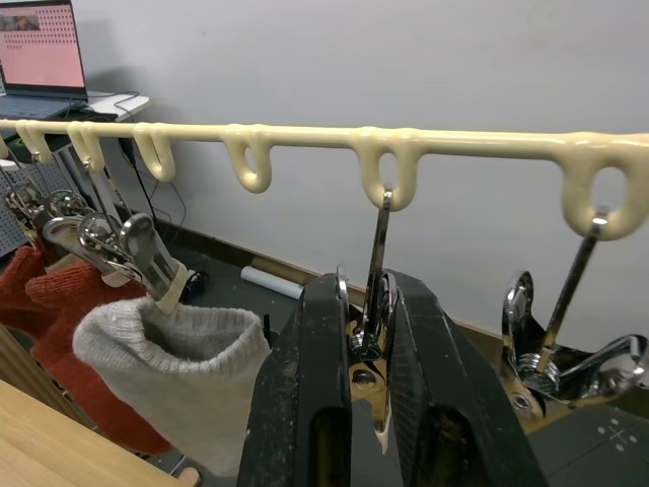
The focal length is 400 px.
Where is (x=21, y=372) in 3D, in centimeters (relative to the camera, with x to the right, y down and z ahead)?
(-37.3, 16.2, 47.1)

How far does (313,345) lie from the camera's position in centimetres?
7.0

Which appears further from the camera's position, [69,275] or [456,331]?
[69,275]

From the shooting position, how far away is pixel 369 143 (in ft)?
0.320

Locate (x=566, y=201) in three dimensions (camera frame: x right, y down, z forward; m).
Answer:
(0.054, -0.009, 0.089)

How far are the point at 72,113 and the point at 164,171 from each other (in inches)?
42.26

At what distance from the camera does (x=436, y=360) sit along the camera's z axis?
0.067 m

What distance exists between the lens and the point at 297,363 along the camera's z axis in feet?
0.219

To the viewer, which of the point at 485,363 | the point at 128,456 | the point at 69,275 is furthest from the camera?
the point at 128,456

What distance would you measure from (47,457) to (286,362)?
340mm

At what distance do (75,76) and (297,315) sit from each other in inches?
48.77

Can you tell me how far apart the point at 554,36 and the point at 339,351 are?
0.731 meters

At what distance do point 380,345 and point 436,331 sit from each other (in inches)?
0.91

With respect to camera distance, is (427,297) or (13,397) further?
(13,397)

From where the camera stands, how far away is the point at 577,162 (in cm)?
8.0

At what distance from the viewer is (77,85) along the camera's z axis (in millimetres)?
1032

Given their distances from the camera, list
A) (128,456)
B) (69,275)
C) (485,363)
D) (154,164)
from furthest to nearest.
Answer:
(128,456), (69,275), (154,164), (485,363)

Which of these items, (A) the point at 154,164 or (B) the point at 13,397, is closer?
(A) the point at 154,164

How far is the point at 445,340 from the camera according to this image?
2.79 inches

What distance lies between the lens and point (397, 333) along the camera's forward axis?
0.268ft

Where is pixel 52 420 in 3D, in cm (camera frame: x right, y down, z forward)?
(-22.6, 14.8, 31.8)

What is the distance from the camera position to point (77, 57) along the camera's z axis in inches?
39.53

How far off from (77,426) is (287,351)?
13.24 inches
